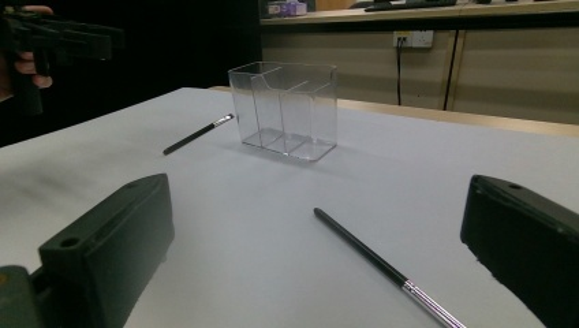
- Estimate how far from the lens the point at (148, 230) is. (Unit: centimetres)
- Its depth is about 7.2 centimetres.
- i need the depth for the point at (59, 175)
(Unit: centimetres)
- I'd say 38.7 centimetres.
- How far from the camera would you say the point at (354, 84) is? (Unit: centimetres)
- It's roughly 161.1 centimetres from the lens.
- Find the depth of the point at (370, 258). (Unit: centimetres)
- Its depth is about 21.7 centimetres.
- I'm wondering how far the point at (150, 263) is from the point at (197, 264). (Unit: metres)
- They're about 0.170 metres apart.
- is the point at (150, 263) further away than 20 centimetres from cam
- No.
